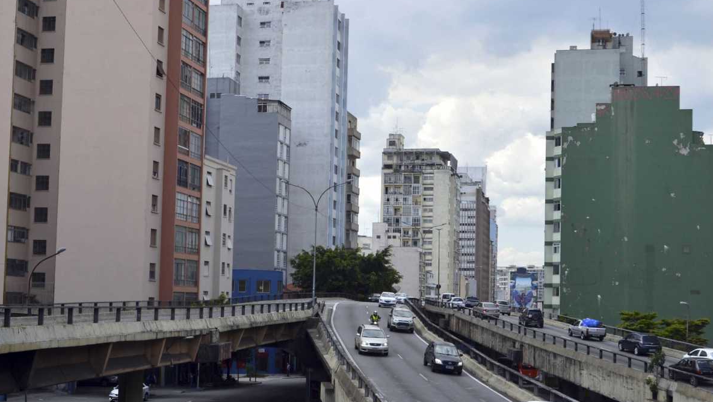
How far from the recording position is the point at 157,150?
71.6 meters

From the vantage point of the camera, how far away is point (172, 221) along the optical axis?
7252 cm

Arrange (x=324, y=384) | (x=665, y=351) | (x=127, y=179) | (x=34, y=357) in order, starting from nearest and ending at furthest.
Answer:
(x=34, y=357), (x=324, y=384), (x=665, y=351), (x=127, y=179)

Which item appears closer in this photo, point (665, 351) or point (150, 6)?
point (665, 351)

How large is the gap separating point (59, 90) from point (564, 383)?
4683 centimetres

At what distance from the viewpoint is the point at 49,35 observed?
71097mm

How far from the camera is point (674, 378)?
41.4 metres

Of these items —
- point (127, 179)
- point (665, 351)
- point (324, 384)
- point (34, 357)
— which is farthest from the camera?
point (127, 179)

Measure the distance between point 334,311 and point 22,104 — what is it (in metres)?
32.8

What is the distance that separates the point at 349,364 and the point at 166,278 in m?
34.6

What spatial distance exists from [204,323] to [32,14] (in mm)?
38704

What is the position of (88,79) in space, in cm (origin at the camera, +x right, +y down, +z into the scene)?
(-2217, -1002, 6963)

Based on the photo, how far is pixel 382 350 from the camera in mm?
52690

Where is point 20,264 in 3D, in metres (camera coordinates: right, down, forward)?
(-27.78, 5.30, 68.77)

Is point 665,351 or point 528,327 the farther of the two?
point 528,327

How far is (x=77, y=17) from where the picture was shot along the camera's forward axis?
69.7m

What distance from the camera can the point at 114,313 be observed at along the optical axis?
42.9 meters

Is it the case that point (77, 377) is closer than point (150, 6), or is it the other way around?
point (77, 377)

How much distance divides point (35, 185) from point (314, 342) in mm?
28941

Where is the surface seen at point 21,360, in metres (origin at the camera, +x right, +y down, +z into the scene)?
(-11.98, 5.71, 29.59)

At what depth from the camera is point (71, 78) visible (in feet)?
228

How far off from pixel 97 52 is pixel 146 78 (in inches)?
177

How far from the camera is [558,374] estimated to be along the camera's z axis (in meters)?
53.2
